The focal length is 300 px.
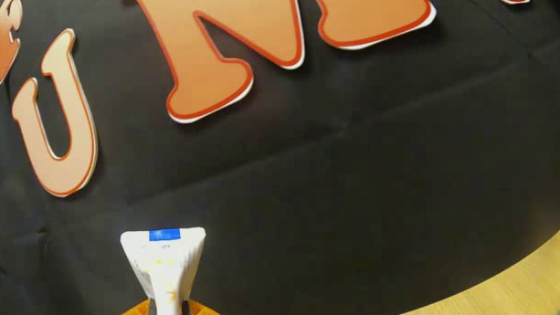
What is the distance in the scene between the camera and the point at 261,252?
0.337 m

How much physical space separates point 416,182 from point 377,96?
4.12 inches

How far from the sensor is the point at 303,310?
13.22 inches

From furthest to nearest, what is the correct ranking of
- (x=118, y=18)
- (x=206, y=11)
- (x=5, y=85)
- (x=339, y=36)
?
(x=5, y=85) → (x=118, y=18) → (x=206, y=11) → (x=339, y=36)

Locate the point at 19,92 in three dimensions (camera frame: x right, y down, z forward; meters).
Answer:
(-0.543, -0.183, 0.438)

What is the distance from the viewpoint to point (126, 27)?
340 mm

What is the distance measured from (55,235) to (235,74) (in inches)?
19.53

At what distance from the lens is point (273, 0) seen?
0.288m

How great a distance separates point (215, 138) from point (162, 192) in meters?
0.114

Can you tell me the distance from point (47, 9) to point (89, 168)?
42.2 cm

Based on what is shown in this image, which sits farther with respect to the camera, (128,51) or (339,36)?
(128,51)

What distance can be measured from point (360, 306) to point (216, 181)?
259 millimetres

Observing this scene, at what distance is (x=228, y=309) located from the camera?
35.7cm

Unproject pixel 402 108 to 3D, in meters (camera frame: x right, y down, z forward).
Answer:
(0.132, -0.057, 0.282)

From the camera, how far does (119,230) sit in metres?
0.387

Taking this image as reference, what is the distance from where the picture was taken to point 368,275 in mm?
314

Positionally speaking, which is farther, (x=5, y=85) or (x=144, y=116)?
(x=5, y=85)

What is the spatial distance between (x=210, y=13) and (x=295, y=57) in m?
0.120

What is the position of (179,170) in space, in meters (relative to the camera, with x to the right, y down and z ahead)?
(-0.124, 0.018, 0.349)

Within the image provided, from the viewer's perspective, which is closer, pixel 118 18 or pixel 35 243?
pixel 118 18

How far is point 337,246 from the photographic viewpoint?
318mm

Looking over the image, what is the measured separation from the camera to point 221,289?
35.5 centimetres

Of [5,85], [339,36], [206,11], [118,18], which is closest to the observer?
[339,36]
